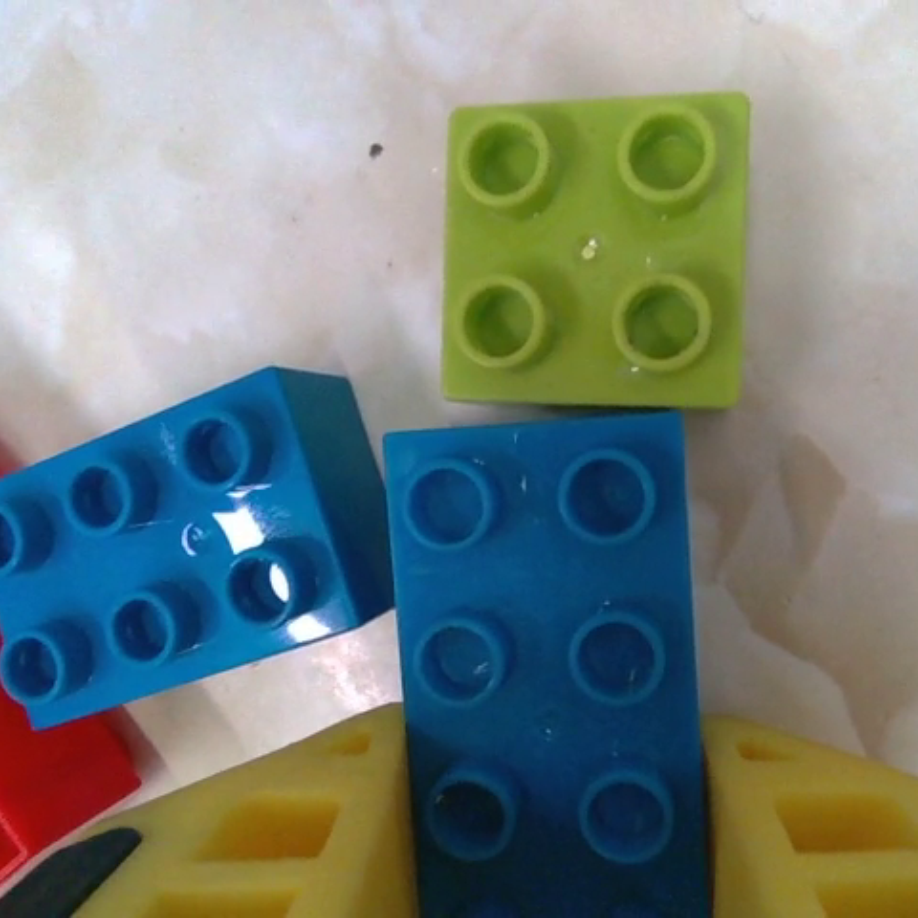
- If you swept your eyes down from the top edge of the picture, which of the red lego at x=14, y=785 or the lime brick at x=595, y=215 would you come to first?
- The lime brick
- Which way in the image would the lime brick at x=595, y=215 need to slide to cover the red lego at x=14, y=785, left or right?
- Left
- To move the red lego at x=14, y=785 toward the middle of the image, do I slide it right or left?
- Right
